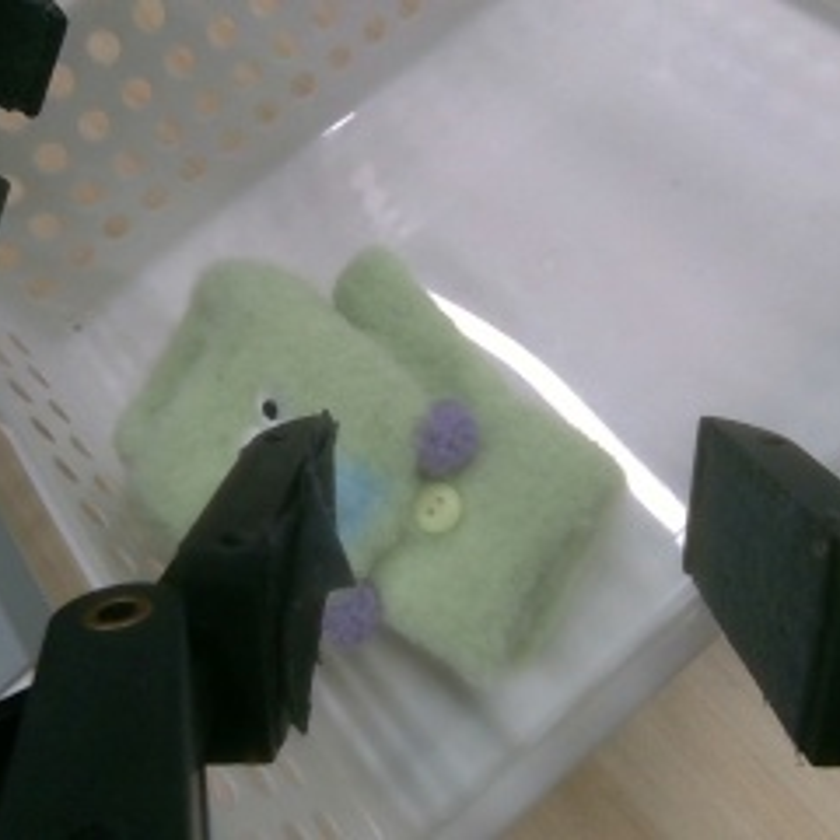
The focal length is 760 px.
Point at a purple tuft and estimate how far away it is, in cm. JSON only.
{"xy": [446, 439], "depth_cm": 16.7}
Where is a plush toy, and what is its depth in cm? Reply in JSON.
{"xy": [477, 488], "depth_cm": 17.0}
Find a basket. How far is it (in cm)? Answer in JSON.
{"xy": [768, 204], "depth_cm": 22.6}
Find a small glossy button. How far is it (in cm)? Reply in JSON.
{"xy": [435, 509], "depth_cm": 17.0}
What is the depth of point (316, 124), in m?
0.263
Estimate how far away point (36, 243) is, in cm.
22.8
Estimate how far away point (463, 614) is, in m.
0.163
